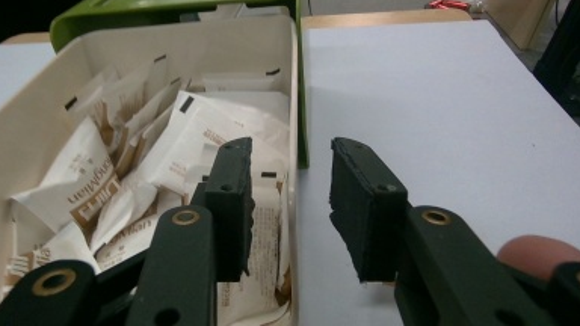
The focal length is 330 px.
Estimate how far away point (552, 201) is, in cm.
20.5
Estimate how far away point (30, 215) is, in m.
0.151
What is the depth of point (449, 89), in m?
0.303
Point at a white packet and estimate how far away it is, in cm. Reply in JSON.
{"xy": [77, 186], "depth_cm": 16.6}
